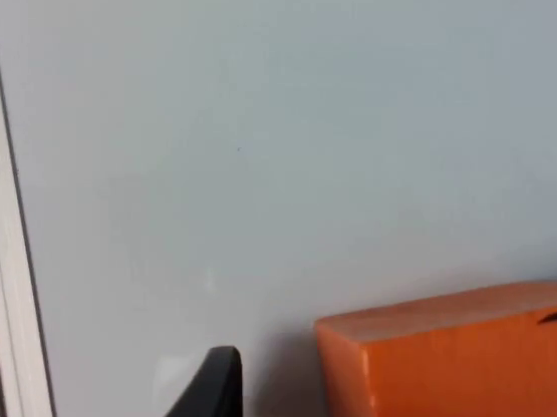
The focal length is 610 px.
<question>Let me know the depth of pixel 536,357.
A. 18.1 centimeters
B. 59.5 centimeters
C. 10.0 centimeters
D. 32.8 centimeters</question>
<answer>C.</answer>
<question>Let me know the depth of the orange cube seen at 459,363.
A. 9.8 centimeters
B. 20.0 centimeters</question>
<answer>A.</answer>
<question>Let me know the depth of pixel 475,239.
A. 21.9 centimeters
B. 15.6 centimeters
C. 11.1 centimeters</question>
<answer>B.</answer>
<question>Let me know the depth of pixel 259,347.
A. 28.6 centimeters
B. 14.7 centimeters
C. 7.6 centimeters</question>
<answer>B.</answer>
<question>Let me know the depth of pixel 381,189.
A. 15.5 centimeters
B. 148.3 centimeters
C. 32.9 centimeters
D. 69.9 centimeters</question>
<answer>A.</answer>
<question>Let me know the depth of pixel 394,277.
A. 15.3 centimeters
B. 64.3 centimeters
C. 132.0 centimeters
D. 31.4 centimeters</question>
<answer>A.</answer>
